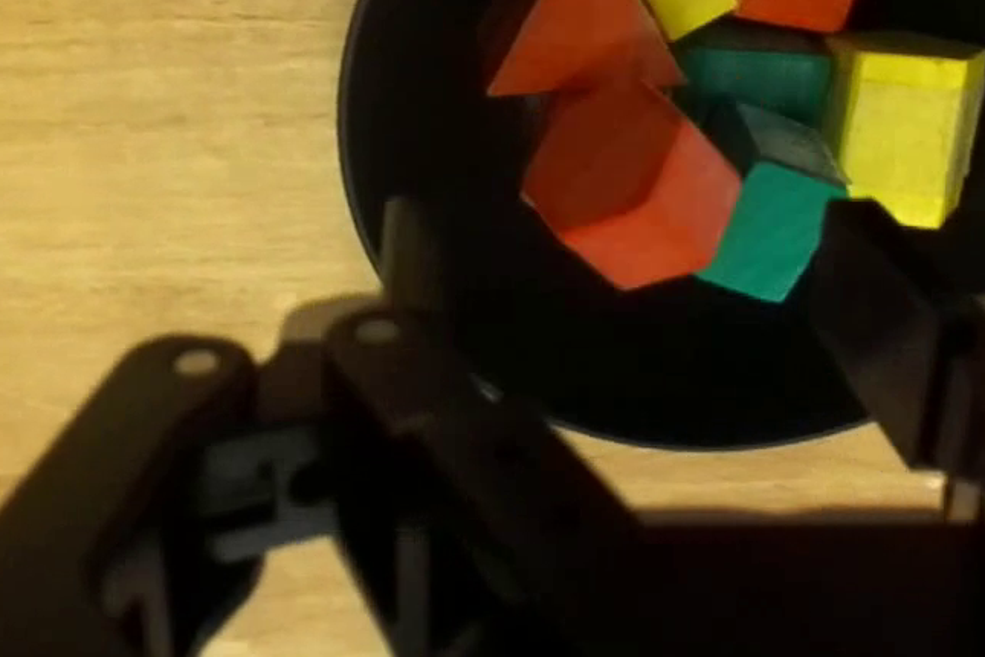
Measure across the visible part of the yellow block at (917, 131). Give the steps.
Real size ≈ 3.0 cm
Edges: (830, 125), (973, 135)
Size in the image = sqrt((973 - 830)^2 + (135 - 125)^2) = 143 px
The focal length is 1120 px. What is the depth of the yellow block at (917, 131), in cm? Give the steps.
Distance from the camera = focal length * real size / size in the image = 1120 * 3.0 / 143 = 23.5 cm
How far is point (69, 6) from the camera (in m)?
0.29
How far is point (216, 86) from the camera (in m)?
0.30
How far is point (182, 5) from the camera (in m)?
0.29
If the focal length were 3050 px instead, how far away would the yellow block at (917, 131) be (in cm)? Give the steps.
Distance from the camera = focal length * real size / size in the image = 3050 * 3.0 / 143 = 64.0 cm
